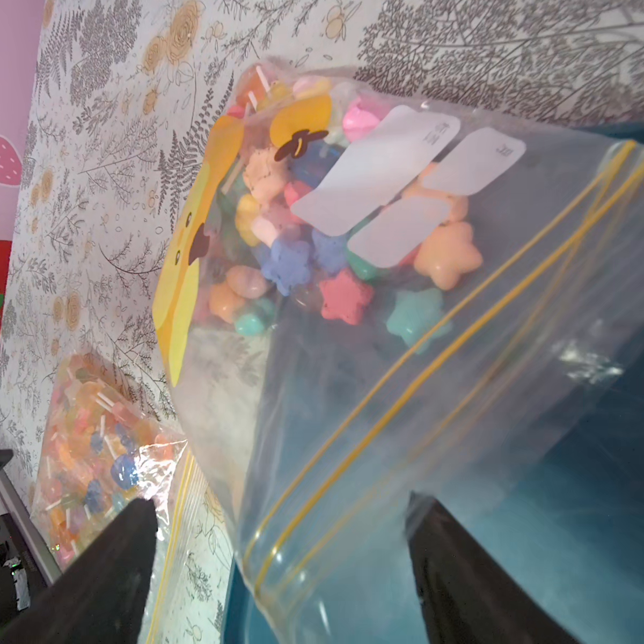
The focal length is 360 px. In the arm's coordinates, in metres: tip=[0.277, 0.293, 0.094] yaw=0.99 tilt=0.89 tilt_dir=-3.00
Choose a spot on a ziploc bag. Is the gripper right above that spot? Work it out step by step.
Ziploc bag: at (424, 264)
Spot straight below the gripper: (398, 465)
Offset right in the image ≈ 0.024 m
Offset up in the image ≈ 0.072 m
Image right, in the arm's axes = (cos(yaw), sin(yaw)) = (cos(0.99), sin(0.99)) = (0.549, 0.836)
Image up, in the arm's axes = (-sin(yaw), cos(yaw)) = (-0.836, 0.549)
Move = offset right × image right + offset up × image up = 0.024 × (0.549, 0.836) + 0.072 × (-0.836, 0.549) = (-0.047, 0.060) m
Target = tip + move = (0.277, 0.293) + (-0.047, 0.060) = (0.230, 0.353) m
Distance to move = √((-0.047)² + 0.060²) = 0.076 m
Lined up (within 0.02 m)? 0.076 ≥ 0.02, so no
